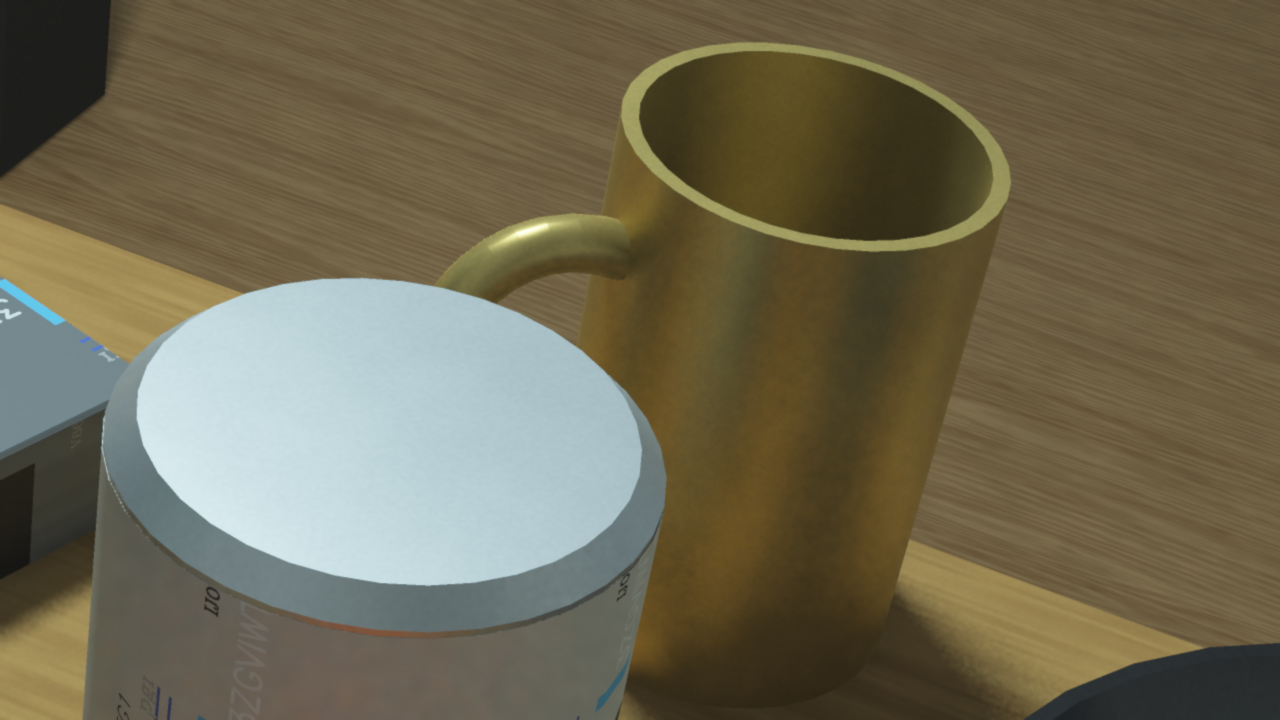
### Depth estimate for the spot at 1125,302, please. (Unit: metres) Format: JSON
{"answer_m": 2.251}

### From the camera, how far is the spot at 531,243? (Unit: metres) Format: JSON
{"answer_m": 0.444}

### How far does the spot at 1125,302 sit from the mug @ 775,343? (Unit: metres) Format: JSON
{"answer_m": 1.848}

